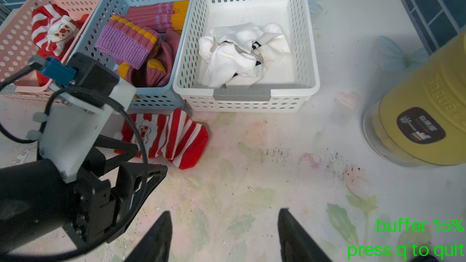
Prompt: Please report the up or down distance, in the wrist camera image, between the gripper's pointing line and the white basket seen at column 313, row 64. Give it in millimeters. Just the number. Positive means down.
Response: -39

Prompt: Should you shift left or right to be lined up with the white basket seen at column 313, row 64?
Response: right

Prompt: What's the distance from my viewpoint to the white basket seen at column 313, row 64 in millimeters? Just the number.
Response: 250

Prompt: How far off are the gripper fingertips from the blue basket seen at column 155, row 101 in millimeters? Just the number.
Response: 260

